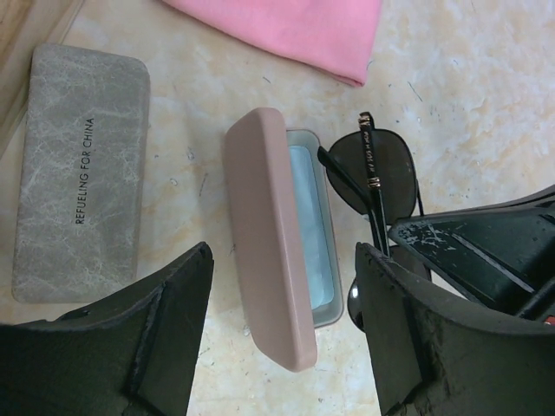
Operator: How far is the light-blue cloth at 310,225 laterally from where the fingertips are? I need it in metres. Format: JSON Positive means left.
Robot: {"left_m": -0.023}
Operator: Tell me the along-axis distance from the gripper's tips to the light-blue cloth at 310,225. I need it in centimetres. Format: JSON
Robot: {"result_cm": 9.3}
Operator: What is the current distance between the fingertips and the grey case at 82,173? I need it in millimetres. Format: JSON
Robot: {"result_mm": 143}
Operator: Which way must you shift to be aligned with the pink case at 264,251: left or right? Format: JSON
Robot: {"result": "left"}
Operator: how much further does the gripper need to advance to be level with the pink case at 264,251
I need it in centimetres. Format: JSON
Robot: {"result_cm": 3.5}
